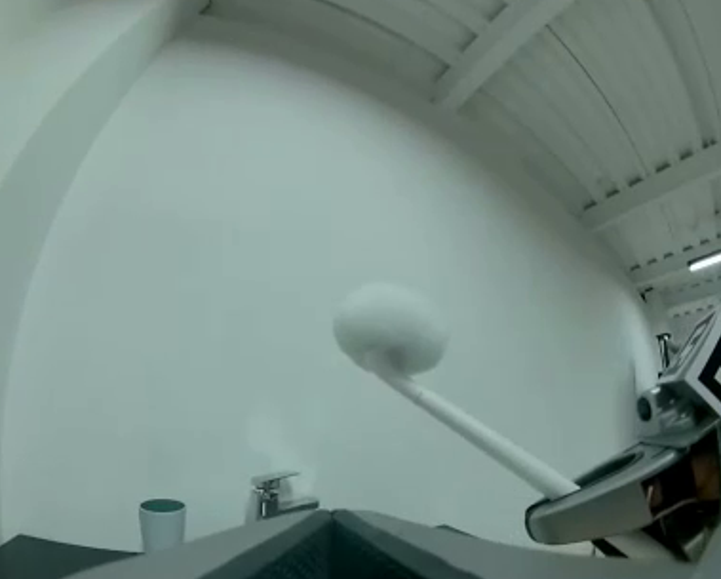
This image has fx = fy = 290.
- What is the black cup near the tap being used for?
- The cup near the tap is white or pale grey on the outside, not black, and it isn't visibly being used for anything.
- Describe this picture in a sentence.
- A gripper holds a white stick with a rounded, fluffy-looking white head in front of a plain white wall, with a metal tap and a pale cup below.
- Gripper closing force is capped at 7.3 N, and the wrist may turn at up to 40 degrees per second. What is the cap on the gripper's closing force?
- The closing force is capped at 7.3 N.
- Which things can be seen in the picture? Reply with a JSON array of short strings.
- ["white round-headed brush or wand", "gripper", "metal tap", "pale cup", "white wall", "ceiling beams", "ceiling light"]
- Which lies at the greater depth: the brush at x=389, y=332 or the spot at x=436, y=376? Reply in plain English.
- Seen from the camera, of the brush at x=389, y=332 and the spot at x=436, y=376 the further one is the spot at x=436, y=376.
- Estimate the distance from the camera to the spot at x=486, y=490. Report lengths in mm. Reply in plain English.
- The z-distance from the camera to the spot at x=486, y=490 is 786mm.
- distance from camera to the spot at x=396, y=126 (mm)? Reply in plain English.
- The camera is separated from the spot at x=396, y=126 by 1263mm.
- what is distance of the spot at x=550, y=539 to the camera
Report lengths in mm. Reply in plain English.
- The camera is separated from the spot at x=550, y=539 by 120mm.
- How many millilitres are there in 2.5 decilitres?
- There are 250 millilitres in 2.5 decilitres.
